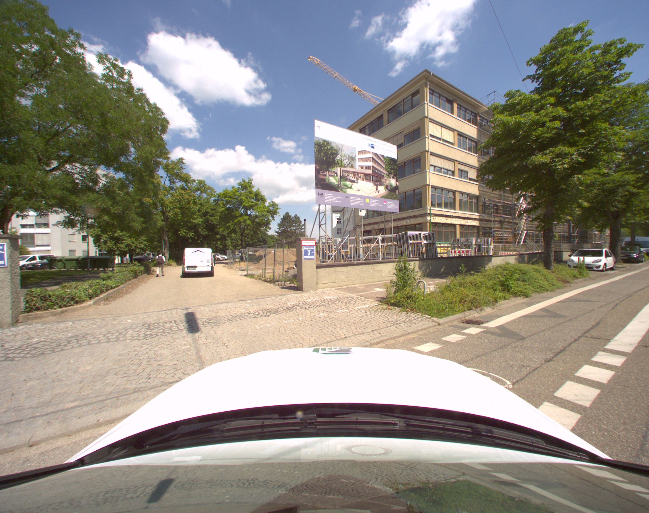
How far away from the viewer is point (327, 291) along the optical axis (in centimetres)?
891

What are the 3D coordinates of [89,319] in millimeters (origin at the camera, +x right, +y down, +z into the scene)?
(-5718, 1512, 5790)

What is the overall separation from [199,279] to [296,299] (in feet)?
34.6

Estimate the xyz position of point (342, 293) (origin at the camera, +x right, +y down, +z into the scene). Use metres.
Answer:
(0.49, 1.35, 8.61)

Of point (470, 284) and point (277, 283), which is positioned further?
point (277, 283)

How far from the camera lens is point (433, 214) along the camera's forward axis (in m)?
28.1

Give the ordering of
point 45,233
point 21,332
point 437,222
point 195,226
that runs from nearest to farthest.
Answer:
point 21,332 < point 437,222 < point 195,226 < point 45,233

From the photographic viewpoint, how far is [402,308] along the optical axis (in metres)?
6.49

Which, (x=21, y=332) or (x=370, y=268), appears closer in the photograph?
(x=21, y=332)

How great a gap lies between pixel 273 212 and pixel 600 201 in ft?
108

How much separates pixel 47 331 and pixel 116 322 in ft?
3.57

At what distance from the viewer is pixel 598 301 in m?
6.55

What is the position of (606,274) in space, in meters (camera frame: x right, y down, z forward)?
(15.11, 1.07, 13.23)

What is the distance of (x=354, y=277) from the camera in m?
10.4

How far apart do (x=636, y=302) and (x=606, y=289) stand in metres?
2.46

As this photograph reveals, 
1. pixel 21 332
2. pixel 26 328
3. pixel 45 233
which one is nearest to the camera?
pixel 21 332

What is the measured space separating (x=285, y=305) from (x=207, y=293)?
399cm

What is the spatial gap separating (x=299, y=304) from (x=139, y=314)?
13.3ft

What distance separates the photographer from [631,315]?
5.16 meters

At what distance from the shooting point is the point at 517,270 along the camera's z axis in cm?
905

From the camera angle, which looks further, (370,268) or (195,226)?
(195,226)

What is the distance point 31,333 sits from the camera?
4.79 m

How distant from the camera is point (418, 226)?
117 ft
